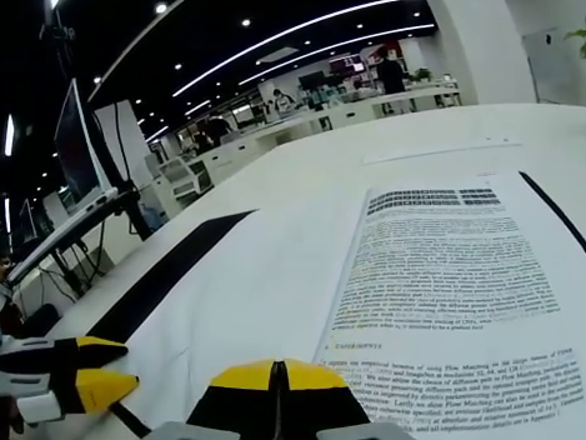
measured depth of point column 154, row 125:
527 cm
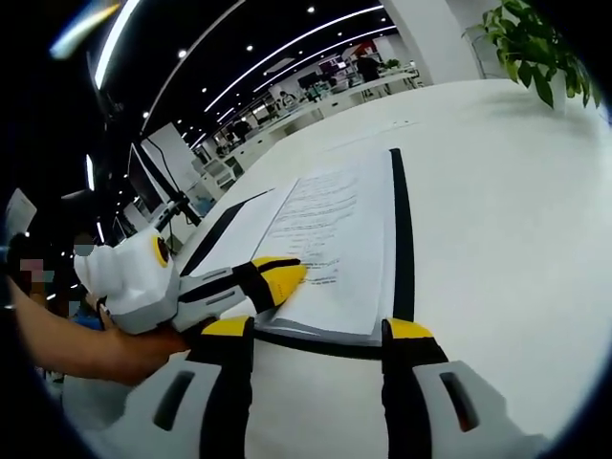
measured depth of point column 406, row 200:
21 cm
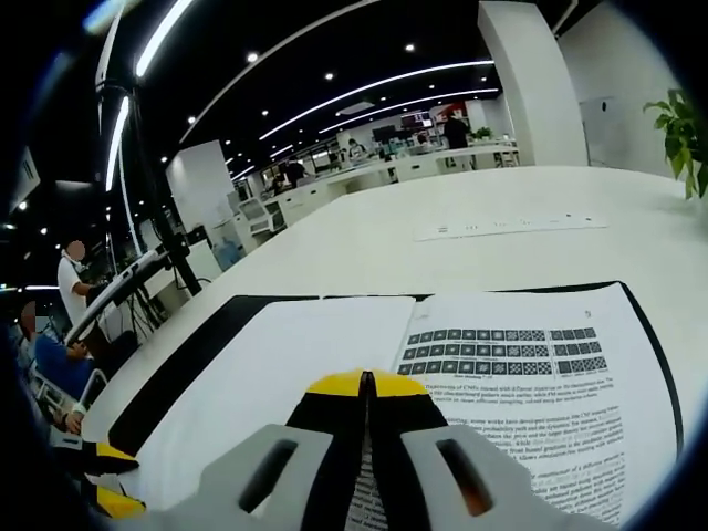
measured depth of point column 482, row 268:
20 cm
